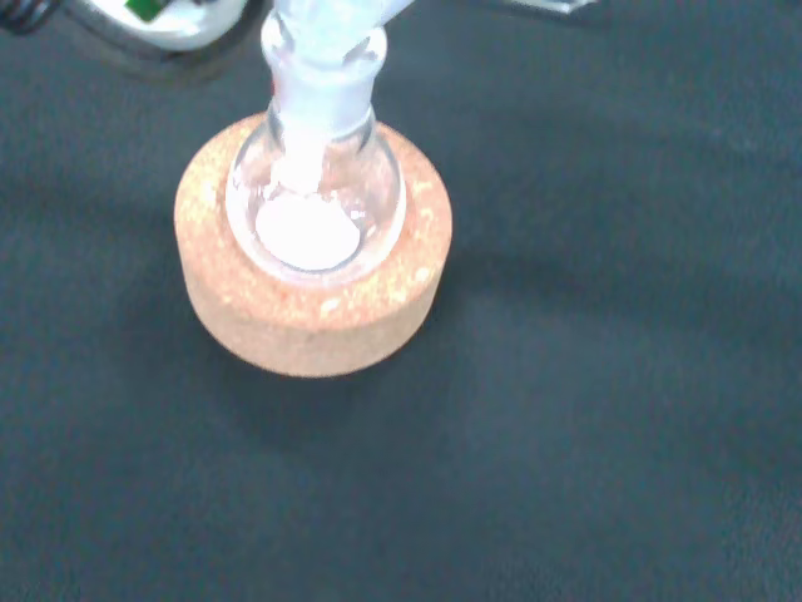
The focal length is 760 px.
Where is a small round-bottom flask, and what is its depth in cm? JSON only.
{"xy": [316, 195], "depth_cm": 20.0}
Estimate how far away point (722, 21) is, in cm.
33.8
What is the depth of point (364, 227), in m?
0.211
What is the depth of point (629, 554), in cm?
21.0
